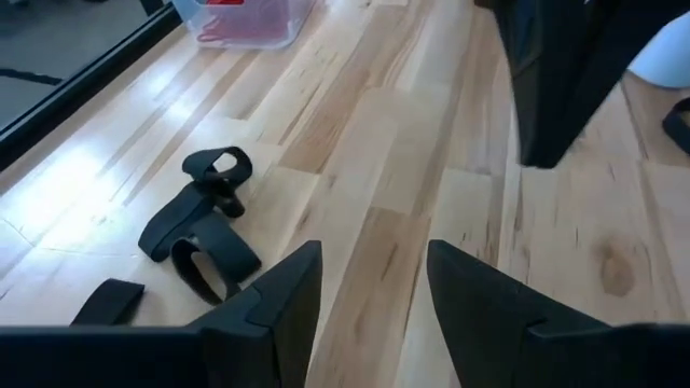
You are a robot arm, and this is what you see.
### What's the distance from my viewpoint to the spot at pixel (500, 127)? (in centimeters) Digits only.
28.4

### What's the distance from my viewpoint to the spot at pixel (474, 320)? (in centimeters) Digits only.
7.6

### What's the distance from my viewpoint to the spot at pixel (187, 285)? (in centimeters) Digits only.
22.0

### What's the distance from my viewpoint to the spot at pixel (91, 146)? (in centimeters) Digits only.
31.3

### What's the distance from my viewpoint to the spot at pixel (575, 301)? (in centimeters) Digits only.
19.4

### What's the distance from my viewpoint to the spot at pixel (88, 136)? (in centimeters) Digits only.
32.1

